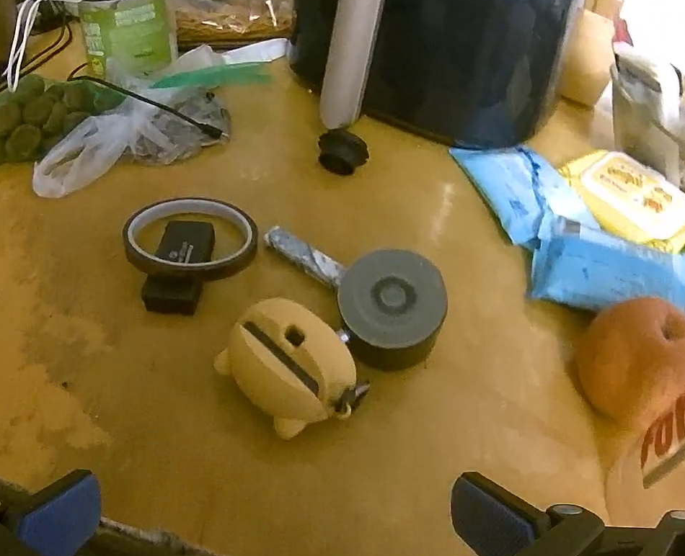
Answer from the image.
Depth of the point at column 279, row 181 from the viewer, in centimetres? About 40.6 centimetres from the camera.
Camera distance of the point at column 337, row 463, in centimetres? 26.2 centimetres from the camera.
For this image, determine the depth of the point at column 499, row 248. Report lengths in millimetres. About 386 millimetres from the camera.
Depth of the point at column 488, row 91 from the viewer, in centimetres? 42.0 centimetres, roughly.
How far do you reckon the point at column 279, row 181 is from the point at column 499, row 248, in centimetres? 17.1 centimetres or so.
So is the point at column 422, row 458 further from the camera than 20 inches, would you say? no
